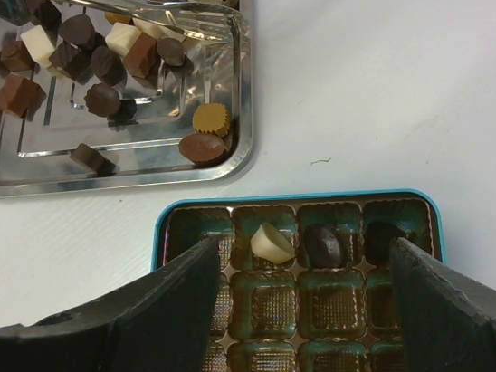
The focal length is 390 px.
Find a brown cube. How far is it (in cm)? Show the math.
Pixel: (20, 91)
Opposite edges: (7, 113), (27, 80)
Span in the image = √((27 − 7)² + (113 − 80)²) = 39 px
Actual span ≈ 3.5 cm
Depth = focal length × actual span ÷ span in the image = 390 × 3.5 ÷ 39 = 35.0 cm
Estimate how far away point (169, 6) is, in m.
0.335
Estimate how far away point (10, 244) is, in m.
0.323
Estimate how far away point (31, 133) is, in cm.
35.3
